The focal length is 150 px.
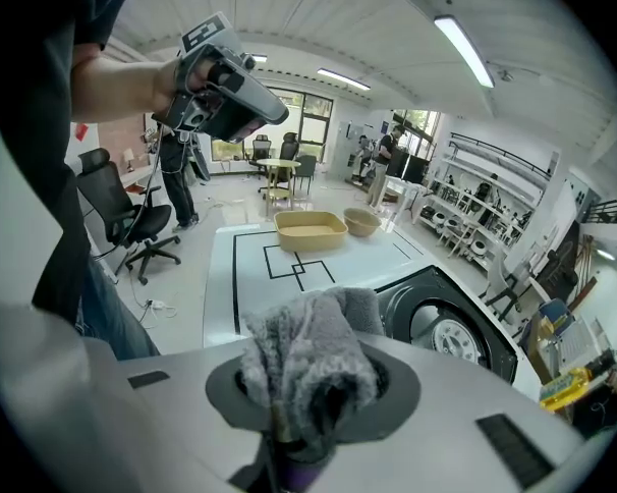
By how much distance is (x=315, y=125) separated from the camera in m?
4.30

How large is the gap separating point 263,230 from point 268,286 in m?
0.18

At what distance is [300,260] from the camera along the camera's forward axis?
324 millimetres

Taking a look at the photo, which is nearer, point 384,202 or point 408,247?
point 408,247

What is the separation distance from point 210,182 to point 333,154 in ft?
11.87

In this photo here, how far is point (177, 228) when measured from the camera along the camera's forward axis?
5.674ft

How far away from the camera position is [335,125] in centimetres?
406.9

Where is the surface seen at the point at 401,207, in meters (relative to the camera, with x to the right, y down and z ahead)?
(1.669, -0.721, 2.479)

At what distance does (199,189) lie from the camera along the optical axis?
298.7 cm

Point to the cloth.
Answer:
(302, 346)

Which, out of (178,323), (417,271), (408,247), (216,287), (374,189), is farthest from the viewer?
(374,189)

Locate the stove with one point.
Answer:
(448, 322)

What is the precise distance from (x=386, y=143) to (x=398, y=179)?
690 millimetres

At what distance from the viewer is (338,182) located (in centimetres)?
458.1

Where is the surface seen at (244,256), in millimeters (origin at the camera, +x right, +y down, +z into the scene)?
(-134, 20, 312)

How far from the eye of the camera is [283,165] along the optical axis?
6.016 ft

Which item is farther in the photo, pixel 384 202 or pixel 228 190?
pixel 384 202

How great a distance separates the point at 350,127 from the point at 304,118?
145.4cm

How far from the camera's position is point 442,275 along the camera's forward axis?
0.33 metres
